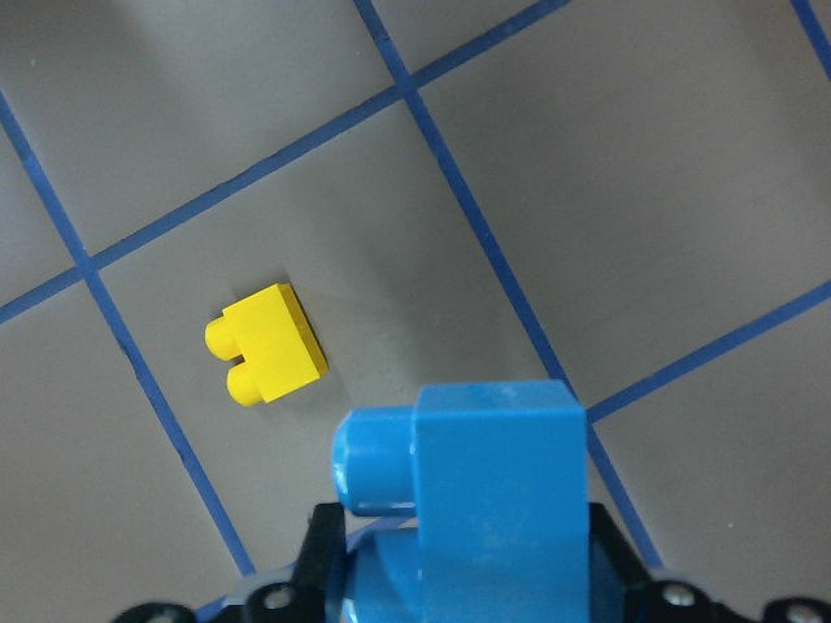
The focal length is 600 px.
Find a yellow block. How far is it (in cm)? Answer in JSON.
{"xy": [264, 330], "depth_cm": 36.4}
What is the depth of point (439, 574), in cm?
13.1
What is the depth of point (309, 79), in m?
0.386
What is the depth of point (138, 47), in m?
0.389
